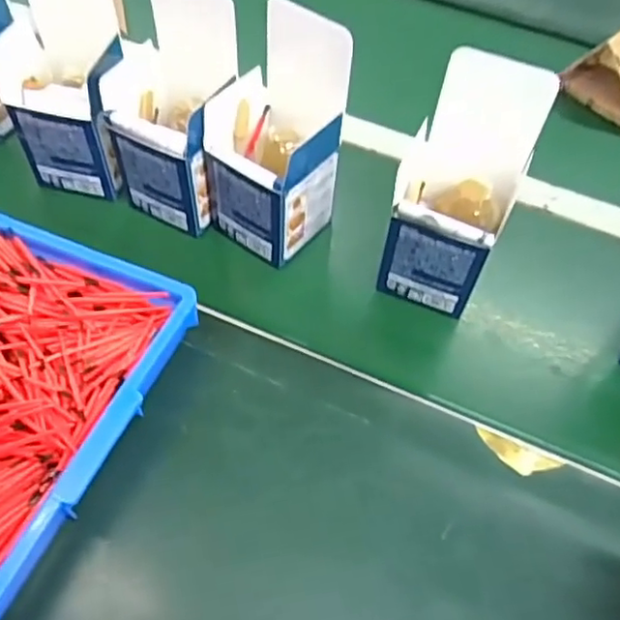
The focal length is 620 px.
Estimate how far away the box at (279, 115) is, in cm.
51.4
